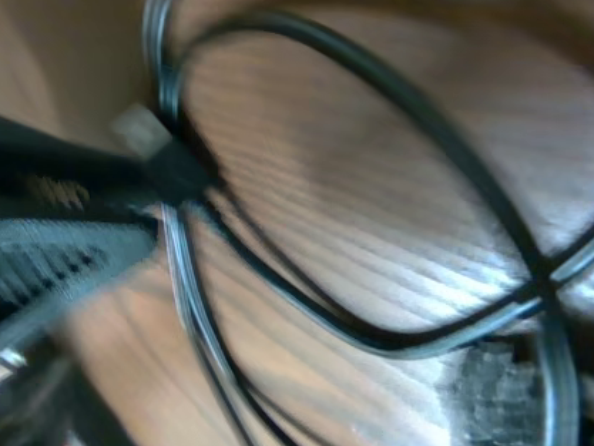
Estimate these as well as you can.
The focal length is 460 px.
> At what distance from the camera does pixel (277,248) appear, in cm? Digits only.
12.4
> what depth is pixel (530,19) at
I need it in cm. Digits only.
6.5
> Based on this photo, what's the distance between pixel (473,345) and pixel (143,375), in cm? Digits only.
21.5
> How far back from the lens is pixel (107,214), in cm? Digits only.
12.6
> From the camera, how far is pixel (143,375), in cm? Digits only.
25.7
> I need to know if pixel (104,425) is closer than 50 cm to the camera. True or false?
True.
